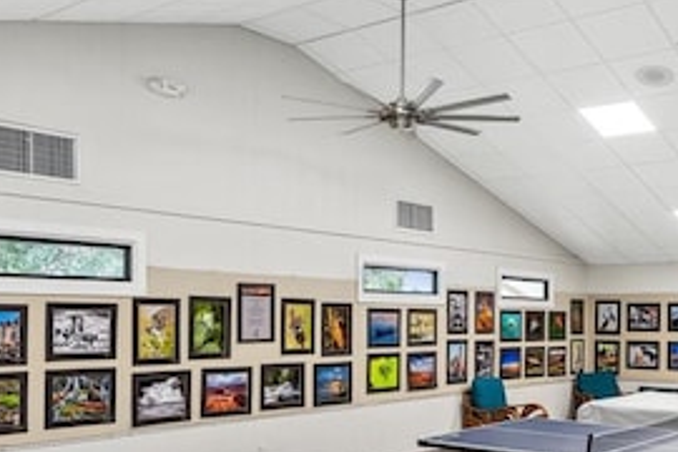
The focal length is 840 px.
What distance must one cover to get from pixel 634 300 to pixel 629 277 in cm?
35

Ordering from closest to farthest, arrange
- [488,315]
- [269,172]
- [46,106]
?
[46,106] < [269,172] < [488,315]

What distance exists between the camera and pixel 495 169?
10.0 metres

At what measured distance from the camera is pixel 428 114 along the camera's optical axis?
6844 millimetres

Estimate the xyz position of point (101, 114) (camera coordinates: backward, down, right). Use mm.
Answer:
(-7086, -831, -1781)

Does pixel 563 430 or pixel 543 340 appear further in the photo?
pixel 543 340

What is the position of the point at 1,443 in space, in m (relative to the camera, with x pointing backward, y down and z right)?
(-6.26, 1.54, -2.32)

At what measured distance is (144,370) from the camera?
7105mm

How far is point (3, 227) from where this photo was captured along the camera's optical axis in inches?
253

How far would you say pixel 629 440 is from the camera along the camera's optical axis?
653 cm

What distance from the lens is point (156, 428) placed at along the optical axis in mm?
7149

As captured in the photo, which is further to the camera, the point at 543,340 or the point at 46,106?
the point at 543,340

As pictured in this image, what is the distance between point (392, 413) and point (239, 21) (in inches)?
170

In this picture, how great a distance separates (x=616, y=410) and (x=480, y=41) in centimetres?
403

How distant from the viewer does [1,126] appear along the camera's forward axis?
651cm

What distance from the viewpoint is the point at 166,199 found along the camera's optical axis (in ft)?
24.3

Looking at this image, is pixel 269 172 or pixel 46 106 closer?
pixel 46 106

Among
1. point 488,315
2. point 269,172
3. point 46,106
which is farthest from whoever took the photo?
point 488,315

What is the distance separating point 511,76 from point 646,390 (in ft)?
18.7

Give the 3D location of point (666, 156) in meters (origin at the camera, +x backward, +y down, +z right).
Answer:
(-8.53, -0.73, 3.43)

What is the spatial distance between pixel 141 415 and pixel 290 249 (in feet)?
7.07

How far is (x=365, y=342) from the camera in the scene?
900 cm

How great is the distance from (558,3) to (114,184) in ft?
12.4
